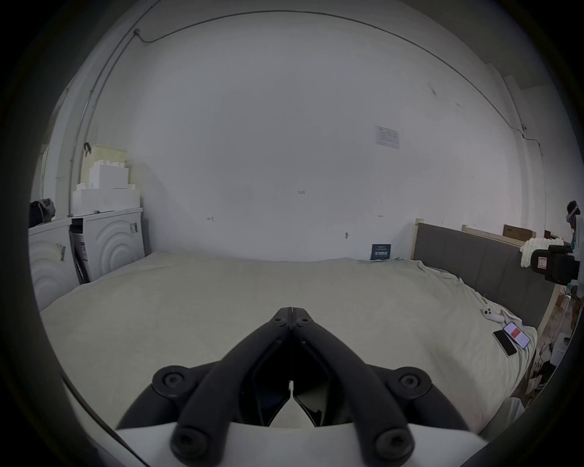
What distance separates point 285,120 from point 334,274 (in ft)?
3.512

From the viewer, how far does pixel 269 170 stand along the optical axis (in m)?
1.114

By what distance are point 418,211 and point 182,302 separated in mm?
1692

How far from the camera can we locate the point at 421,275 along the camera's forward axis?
2.701 ft

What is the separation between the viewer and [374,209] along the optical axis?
3.912 ft

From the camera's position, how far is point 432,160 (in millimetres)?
1135

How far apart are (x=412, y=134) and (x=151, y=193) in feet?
7.454

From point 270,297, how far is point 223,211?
75.5 centimetres

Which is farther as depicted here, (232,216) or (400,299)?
(232,216)

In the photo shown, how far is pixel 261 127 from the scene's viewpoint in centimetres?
105.2

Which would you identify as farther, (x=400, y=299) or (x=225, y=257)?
(x=225, y=257)

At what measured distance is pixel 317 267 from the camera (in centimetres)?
103.5

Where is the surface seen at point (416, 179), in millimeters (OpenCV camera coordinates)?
(1048, -462, 1163)

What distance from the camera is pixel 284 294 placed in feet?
2.272

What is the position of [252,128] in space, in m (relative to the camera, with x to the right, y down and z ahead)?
(-0.283, -0.742, 1.051)

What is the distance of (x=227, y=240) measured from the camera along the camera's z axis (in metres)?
1.182

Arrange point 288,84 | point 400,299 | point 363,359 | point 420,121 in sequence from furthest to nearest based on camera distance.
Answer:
1. point 420,121
2. point 288,84
3. point 400,299
4. point 363,359

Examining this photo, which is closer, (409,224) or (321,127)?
(321,127)

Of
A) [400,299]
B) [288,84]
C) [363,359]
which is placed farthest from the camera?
[288,84]

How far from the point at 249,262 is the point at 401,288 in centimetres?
88.0

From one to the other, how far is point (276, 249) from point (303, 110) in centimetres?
103.3

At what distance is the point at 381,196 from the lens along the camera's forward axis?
1.178 meters

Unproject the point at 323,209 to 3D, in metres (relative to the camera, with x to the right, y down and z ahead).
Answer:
(0.217, -0.173, 1.176)
